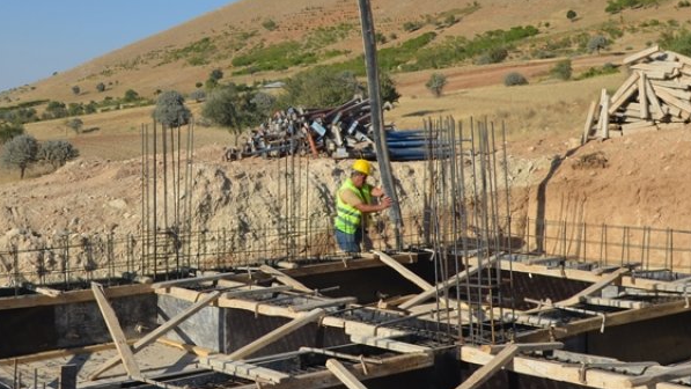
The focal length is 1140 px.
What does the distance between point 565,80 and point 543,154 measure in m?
13.1

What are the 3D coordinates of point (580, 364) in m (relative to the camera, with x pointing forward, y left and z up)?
(6.47, -1.29, -0.93)

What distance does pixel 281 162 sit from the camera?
46.2 ft

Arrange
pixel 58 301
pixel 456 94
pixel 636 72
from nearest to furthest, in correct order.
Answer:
1. pixel 58 301
2. pixel 636 72
3. pixel 456 94

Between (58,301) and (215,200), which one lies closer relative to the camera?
(58,301)

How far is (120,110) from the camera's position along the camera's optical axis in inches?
1492

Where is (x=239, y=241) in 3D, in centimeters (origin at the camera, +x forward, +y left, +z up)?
(1238, 116, -51)

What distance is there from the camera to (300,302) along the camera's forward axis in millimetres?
8394

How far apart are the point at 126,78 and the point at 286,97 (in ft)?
122

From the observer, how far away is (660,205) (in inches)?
492

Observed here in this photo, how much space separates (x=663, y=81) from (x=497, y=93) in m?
11.2

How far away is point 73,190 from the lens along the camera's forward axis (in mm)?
14196

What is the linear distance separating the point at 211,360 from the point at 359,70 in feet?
109

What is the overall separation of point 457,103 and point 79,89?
38.6 m

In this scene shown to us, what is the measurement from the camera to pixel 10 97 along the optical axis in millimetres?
65426

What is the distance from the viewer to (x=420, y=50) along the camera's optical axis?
4444cm

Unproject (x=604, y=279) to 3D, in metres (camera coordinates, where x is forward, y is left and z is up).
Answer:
(8.98, -1.98, -0.64)

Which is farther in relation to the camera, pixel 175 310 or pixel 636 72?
pixel 636 72

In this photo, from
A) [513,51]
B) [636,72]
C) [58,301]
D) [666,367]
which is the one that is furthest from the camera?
[513,51]

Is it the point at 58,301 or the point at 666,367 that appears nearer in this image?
the point at 666,367

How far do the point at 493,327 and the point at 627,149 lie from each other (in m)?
7.19

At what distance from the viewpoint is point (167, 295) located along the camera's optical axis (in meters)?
9.15

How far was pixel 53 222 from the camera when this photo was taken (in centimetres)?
1250
